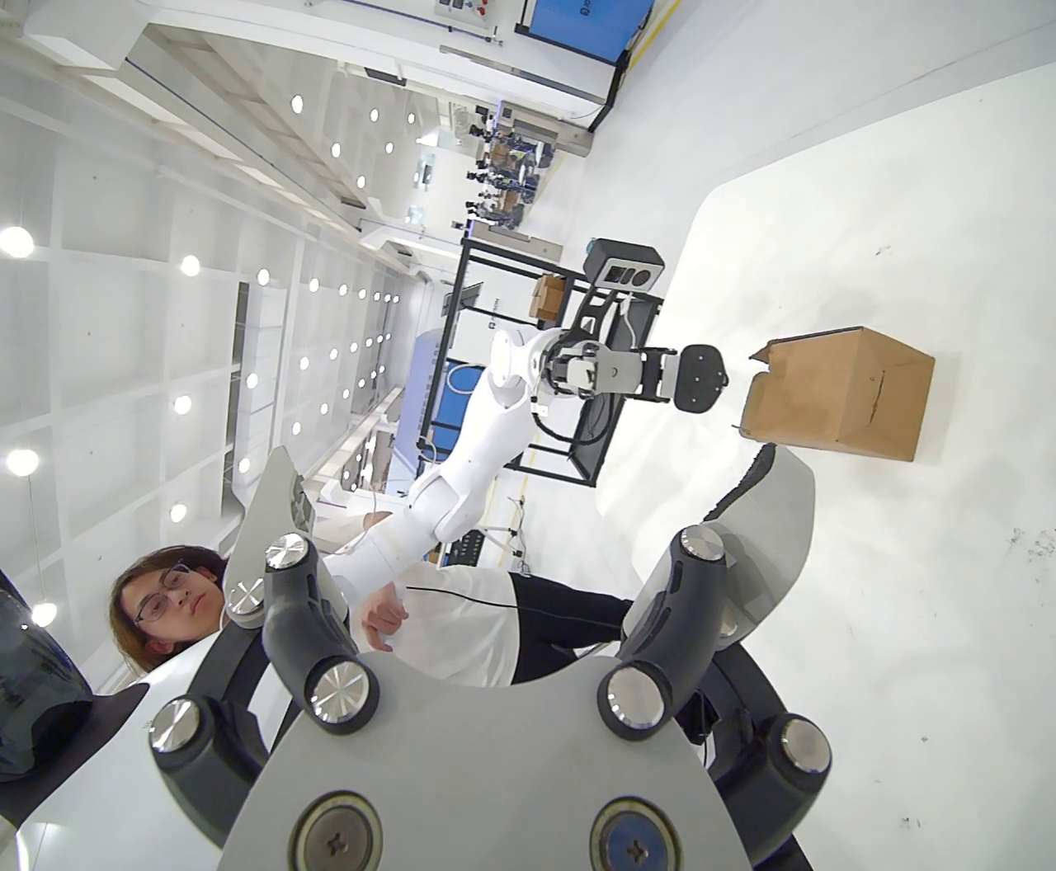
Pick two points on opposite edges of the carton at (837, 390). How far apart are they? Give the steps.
True size ≈ 9.0 cm
Edges: (828, 450), (847, 328)
Size in pixels = √((847 − 828)² + (450 − 328)²) = 123 px
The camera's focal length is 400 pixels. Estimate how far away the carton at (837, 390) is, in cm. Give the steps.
Distance = focal length × true size / size in pixels = 400 × 9.0 / 123 = 29.3 cm
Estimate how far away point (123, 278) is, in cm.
297.3
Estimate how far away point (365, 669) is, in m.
0.060
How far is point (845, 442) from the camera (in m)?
0.271
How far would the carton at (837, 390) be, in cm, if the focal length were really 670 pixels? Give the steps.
Distance = focal length × true size / size in pixels = 670 × 9.0 / 123 = 49.0 cm
